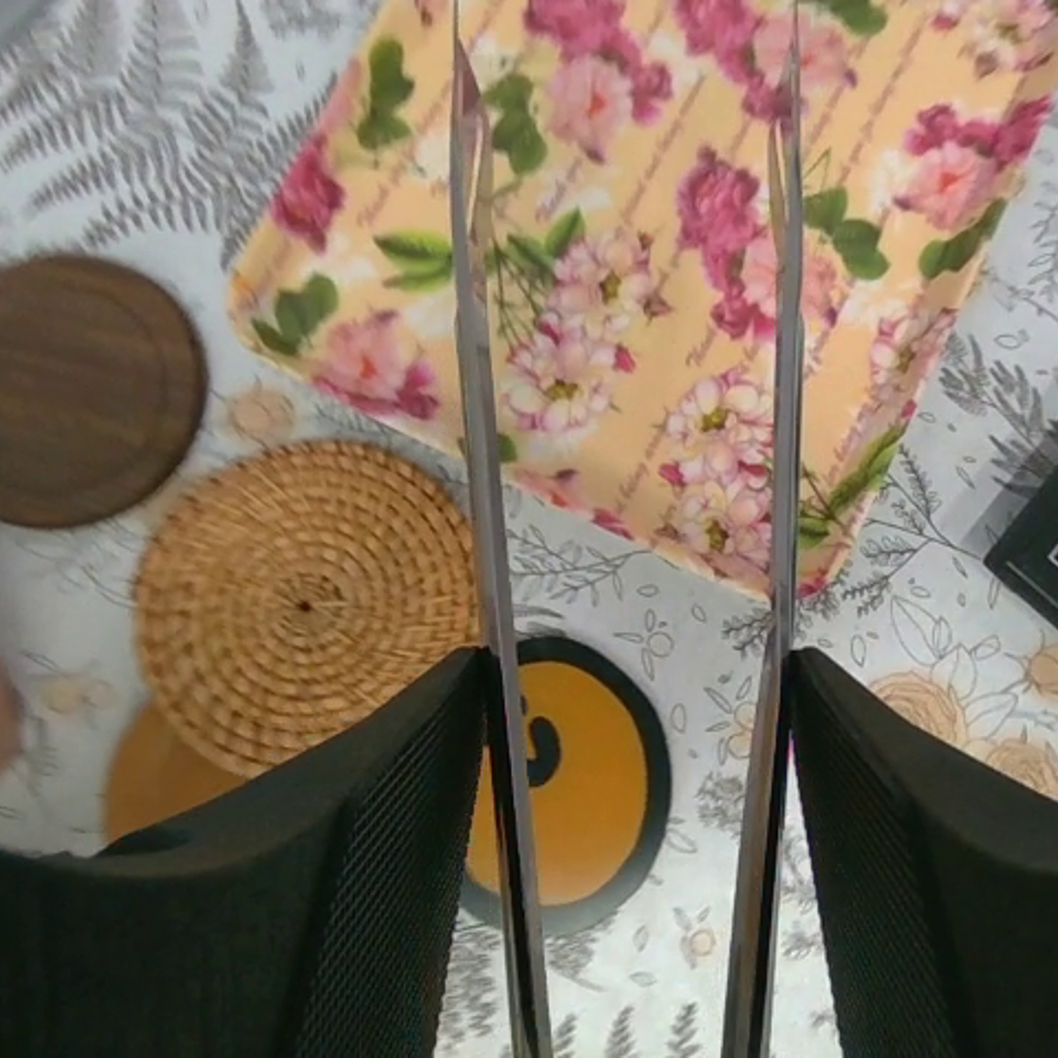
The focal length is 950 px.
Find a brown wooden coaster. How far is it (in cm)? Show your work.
Pixel: (62, 373)
Opposite edges: (60, 256), (60, 527)
Span in pixels = 527 - 256 = 271 px
Actual span ≈ 8.8 cm
Distance from the camera = focal length * actual span / span in pixels = 950 * 8.8 / 271 = 30.8 cm
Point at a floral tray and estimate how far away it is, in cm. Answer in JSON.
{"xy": [633, 100], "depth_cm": 32.2}
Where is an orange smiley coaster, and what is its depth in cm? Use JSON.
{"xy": [594, 728], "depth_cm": 30.2}
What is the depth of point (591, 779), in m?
0.301
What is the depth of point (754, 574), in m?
0.303
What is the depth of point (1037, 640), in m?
0.316
